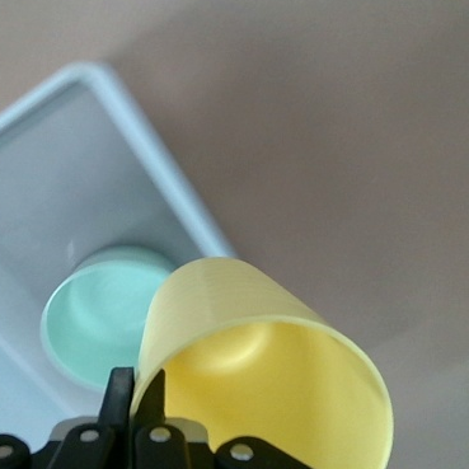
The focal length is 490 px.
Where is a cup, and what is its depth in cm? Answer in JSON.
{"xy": [267, 384], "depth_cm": 21.1}
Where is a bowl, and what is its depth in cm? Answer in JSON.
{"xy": [94, 326], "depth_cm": 42.2}
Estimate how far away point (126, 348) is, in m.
0.429
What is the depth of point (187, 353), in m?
0.224
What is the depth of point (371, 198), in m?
0.382
